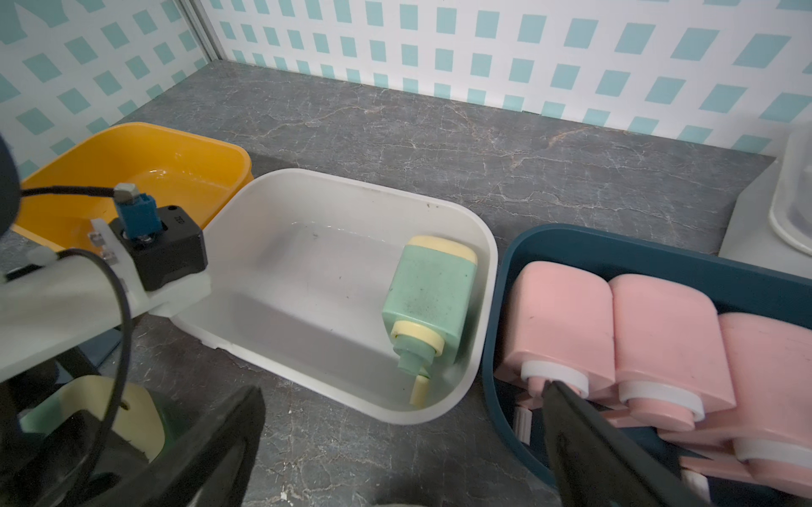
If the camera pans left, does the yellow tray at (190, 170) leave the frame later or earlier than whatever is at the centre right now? later
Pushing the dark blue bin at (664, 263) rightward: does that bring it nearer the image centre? no
